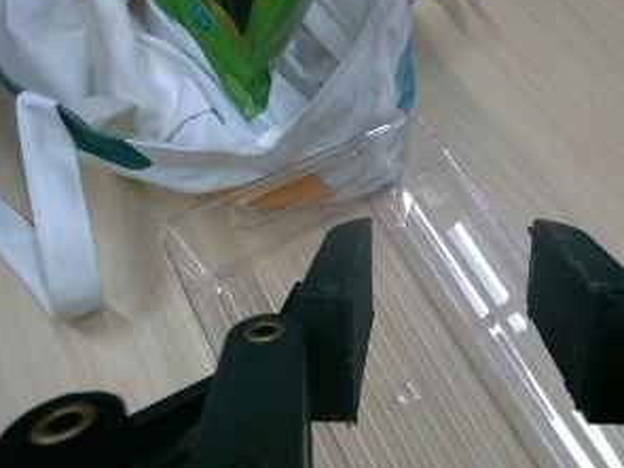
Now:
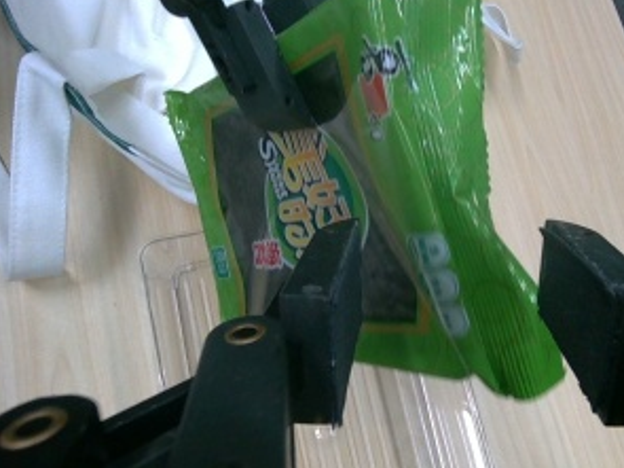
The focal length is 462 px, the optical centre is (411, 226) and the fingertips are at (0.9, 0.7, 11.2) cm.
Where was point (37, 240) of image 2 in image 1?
[70, 268]
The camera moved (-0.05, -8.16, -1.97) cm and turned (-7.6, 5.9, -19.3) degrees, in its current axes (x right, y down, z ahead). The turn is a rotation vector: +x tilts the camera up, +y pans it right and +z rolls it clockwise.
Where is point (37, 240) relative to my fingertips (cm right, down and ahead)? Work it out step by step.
Same point in image 1: (70, 268)
Lens distortion: small
Without the rotation = (70, 268) rotated by (7.6, -5.9, 19.3) degrees = (2, 73)
Parallax in y = 73 - 240 = -167 px
Pixels from centre = 73 - 226 = -153 px
Depth = (focal length * move down - pixels from centre * move ahead) / parallax = (462 * (-8.16) - (-153) * (-1.97)) / (-167) = (-3769.92 - 301.41) / (-167) = -4071.33 / (-167) = 24.4 cm
Right of the camera ≈ -20.0 cm
Down from the camera ≈ 0.8 cm
Offset = (right, down, depth) - fingertips = (-20.0, 0.8, 24.4) - (0.9, 0.7, 11.2) = (-20.9, 0.1, 13.2) cm
Between the fingers? no
